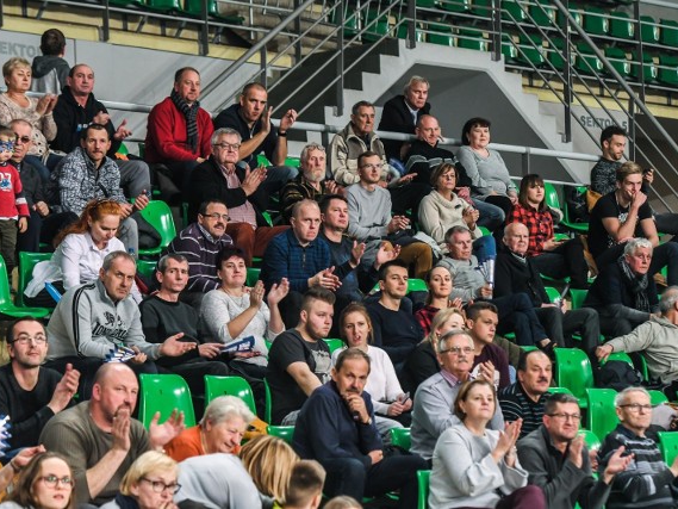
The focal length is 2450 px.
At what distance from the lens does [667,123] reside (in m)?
24.2

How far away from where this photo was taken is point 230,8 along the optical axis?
70.9 ft

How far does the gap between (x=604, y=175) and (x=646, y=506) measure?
634 cm

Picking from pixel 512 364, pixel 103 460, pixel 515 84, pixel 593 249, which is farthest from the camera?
pixel 515 84

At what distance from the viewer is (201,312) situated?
12594 mm

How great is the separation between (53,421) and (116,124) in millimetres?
8993

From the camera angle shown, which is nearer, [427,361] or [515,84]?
[427,361]

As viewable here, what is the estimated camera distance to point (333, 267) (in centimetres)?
1352

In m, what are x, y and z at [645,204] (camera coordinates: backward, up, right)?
(-17.01, 0.35, 2.12)

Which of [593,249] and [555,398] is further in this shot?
[593,249]

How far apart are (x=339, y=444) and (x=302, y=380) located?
90 cm

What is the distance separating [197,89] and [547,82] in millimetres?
5066

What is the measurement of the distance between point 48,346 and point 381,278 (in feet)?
8.41

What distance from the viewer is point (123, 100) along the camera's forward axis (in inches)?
738

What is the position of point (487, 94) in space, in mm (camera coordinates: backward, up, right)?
(-20466, 1333, 1243)

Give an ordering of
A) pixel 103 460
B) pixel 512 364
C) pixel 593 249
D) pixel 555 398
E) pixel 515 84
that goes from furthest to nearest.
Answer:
pixel 515 84 → pixel 593 249 → pixel 512 364 → pixel 555 398 → pixel 103 460

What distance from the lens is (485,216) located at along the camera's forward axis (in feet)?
54.8

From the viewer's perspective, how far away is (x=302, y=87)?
1893 centimetres

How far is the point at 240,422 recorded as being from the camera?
9992mm

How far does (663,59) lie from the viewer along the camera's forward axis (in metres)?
24.9

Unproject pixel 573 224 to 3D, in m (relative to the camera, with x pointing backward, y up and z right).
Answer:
(-18.39, 0.22, 1.76)

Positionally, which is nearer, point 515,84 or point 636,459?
point 636,459

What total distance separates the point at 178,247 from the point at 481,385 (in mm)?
2948
